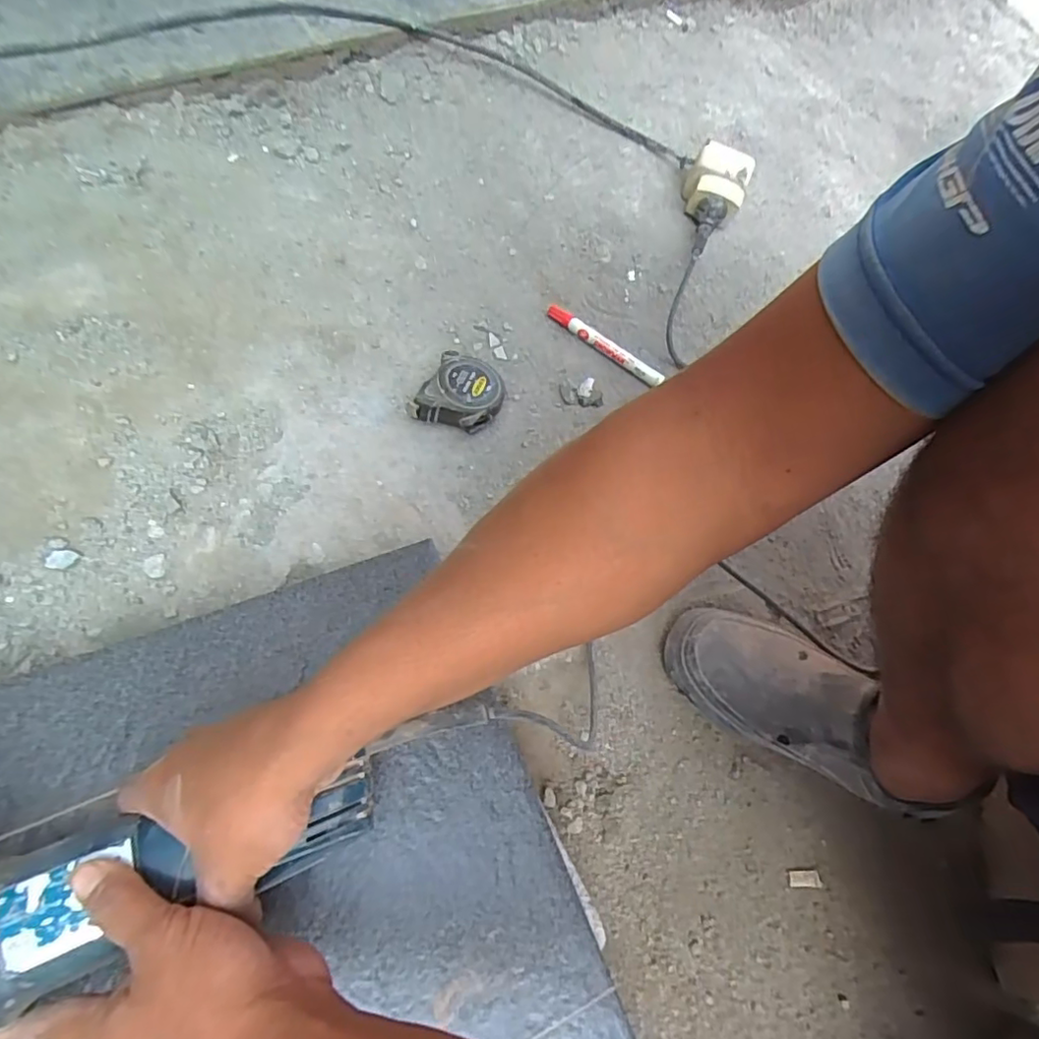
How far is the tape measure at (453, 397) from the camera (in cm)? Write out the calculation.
Endpoints: (423, 383), (501, 409)
Real size ≈ 7.8 cm
Apparent size = √((501 - 423)² + (409 - 383)²) = 82 px
Focal length ≈ 590 px
Depth = focal length × real size / apparent size = 590 × 7.8 / 82 = 56.1 cm
